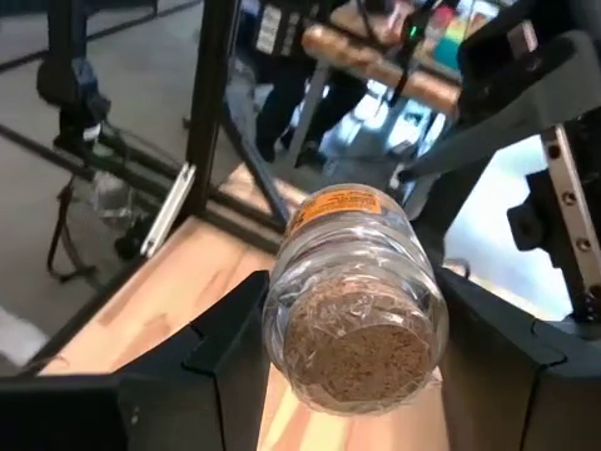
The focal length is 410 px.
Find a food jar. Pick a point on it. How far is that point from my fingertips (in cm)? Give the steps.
Where the fingertips would meet: pixel (358, 293), depth ≈ 10.9 cm
Food jar: pixel (356, 295), depth ≈ 8.2 cm
Ahead = object depth - fingertip depth = 8.2 - 10.9 = -2.7 cm
Right of the fingertips ≈ -0.3 cm
Down from the fingertips ≈ -0.4 cm
Straight-line distance = √(ahead² + right² + down²) = √((-2.7)² + (-0.3)² + (-0.4)²) = 2.7 cm
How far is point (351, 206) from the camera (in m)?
0.110
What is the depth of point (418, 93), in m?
1.432
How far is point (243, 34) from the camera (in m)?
1.735
